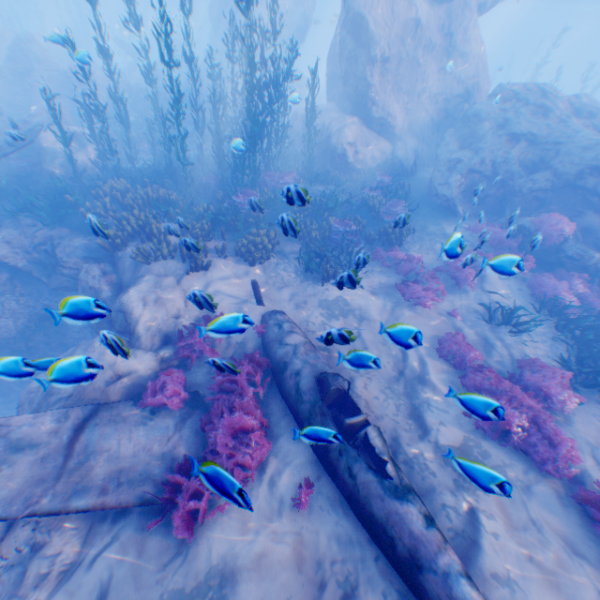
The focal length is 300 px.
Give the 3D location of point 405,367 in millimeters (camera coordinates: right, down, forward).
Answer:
(2867, 1848, 8156)

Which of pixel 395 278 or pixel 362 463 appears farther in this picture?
pixel 395 278

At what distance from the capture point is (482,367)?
7.99m

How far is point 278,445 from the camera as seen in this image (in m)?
6.12

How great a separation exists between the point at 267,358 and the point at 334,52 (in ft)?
63.3

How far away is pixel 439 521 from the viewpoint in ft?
16.3

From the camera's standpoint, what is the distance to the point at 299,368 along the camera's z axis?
6.97 metres

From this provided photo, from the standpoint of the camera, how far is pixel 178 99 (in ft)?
34.7

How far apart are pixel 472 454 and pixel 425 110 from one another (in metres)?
17.7

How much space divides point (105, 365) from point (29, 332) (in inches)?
295

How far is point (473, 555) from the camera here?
14.9 feet

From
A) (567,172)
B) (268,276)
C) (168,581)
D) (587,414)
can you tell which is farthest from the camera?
(567,172)

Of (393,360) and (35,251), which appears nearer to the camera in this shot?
(393,360)

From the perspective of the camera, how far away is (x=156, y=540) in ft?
16.1

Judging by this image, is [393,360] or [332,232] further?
[332,232]

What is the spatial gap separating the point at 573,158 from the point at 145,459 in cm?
1742

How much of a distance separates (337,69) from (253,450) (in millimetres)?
21257

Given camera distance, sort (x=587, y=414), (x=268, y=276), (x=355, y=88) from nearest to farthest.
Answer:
(x=587, y=414) < (x=268, y=276) < (x=355, y=88)

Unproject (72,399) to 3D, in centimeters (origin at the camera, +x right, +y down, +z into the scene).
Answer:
(-511, 225, 675)

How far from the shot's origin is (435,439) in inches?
250

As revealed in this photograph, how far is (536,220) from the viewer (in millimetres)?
11227

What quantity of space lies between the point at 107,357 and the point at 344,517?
20.5 feet

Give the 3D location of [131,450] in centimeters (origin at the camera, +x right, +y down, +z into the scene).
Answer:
(-316, 282, 563)
